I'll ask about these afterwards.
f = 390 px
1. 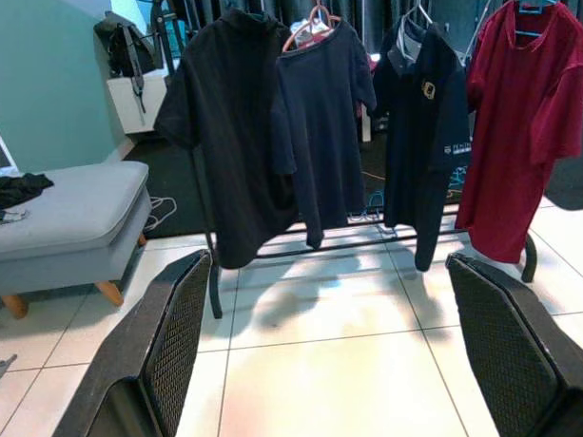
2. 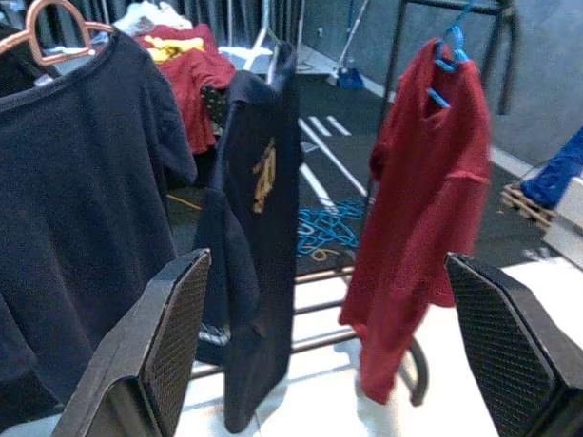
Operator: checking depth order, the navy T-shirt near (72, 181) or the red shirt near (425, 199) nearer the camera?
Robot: the navy T-shirt
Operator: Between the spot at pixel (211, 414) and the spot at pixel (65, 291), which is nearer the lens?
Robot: the spot at pixel (65, 291)
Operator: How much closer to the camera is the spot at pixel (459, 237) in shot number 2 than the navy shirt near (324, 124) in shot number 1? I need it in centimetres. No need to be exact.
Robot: 38 cm
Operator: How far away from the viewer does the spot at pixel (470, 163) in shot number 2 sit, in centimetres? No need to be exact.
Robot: 50 cm
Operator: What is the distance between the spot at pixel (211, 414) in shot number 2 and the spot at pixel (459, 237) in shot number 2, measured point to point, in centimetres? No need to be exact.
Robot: 63 cm
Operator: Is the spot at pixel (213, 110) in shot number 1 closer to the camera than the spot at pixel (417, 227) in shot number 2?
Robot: no
